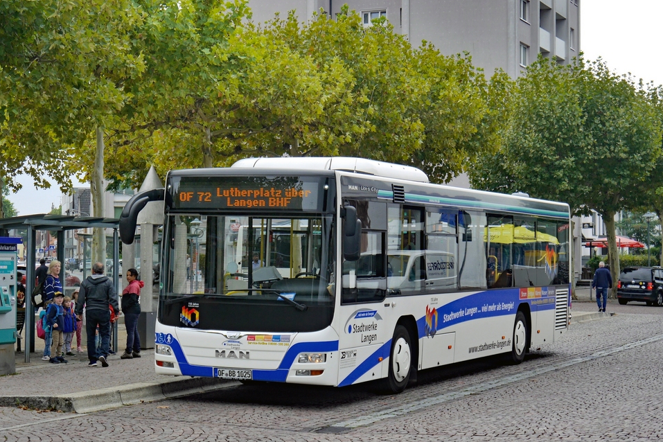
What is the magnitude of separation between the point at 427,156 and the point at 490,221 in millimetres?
20096

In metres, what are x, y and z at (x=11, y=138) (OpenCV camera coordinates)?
(-8.89, -2.28, 26.51)

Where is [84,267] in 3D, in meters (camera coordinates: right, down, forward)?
(-4.78, 0.91, 18.49)

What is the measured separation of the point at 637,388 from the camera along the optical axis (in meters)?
12.6

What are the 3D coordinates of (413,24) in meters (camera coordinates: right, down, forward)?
(4.69, -11.27, 54.66)

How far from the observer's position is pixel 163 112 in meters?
23.8

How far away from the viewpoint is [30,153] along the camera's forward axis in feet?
93.1

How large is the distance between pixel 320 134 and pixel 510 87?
20291mm

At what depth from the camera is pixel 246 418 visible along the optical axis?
1018cm

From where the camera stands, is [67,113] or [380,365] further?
[67,113]

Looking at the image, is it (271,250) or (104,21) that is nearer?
(271,250)

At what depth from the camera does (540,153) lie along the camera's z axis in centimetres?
4086

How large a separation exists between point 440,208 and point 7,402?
6.19 meters

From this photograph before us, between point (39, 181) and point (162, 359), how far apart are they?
1015 inches

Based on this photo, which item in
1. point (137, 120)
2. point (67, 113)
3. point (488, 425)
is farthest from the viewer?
point (137, 120)

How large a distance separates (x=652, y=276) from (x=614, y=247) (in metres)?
9.02

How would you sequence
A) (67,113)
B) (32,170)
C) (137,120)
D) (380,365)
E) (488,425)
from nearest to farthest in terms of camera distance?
(488,425), (380,365), (67,113), (137,120), (32,170)

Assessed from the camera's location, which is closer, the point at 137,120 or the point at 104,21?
the point at 104,21

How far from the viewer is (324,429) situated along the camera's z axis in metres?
9.49

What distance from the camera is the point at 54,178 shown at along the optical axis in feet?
117

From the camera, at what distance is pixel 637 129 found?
138ft

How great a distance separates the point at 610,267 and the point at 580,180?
854 cm

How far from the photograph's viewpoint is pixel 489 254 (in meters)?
14.8
